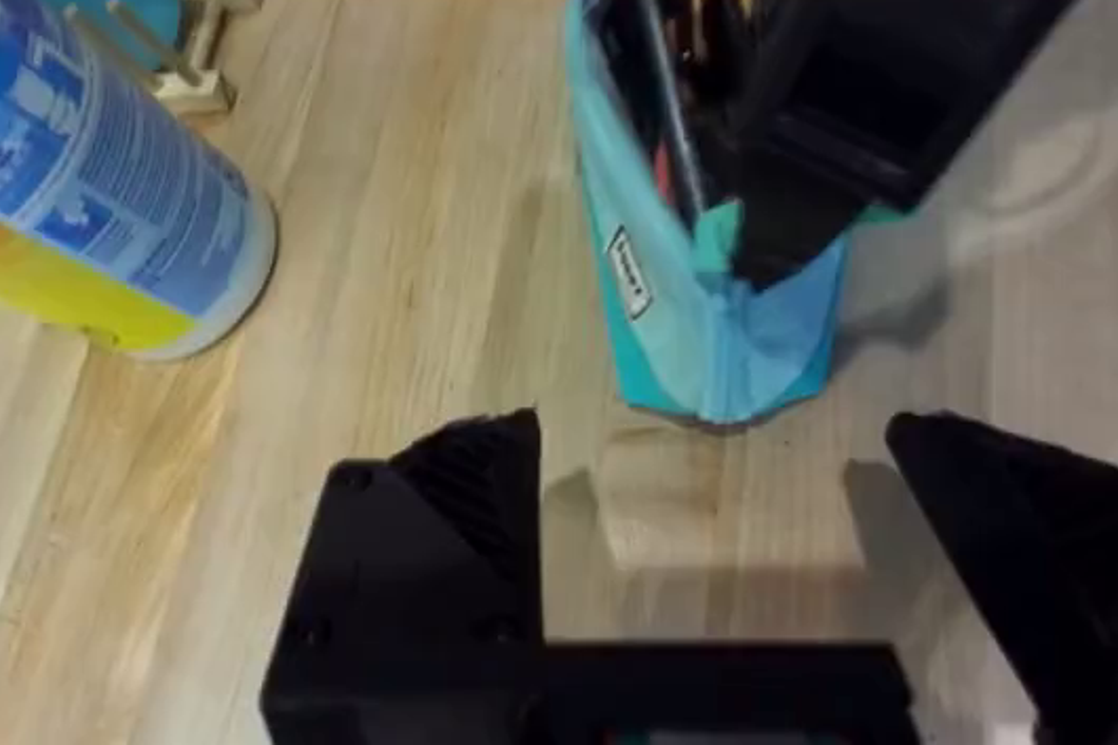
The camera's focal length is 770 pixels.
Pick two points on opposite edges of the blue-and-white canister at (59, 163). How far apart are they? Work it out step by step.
Actual size ≈ 10.2 cm
Endpoints: (6, 303), (102, 53)
Size in pixels = √((102 - 6)² + (303 - 53)²) = 268 px
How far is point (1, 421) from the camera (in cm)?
39.1
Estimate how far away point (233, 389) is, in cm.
36.1
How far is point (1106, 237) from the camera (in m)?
0.28
